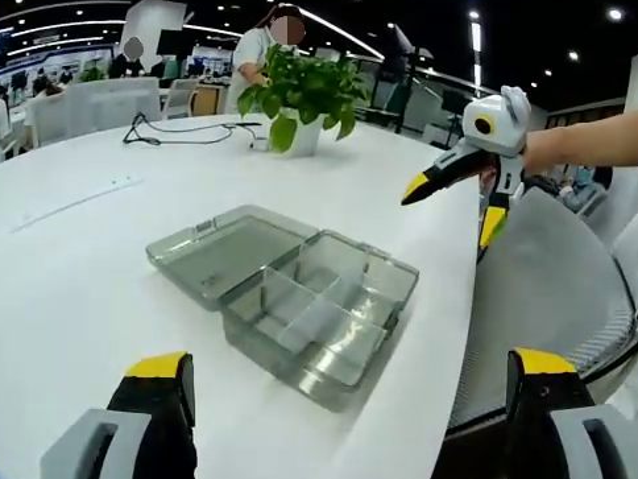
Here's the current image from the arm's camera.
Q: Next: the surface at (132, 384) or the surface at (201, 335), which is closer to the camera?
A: the surface at (132, 384)
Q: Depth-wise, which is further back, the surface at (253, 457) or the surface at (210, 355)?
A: the surface at (210, 355)
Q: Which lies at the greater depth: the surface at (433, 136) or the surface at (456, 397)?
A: the surface at (433, 136)
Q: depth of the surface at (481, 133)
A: 274mm
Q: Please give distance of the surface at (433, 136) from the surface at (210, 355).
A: 5248mm
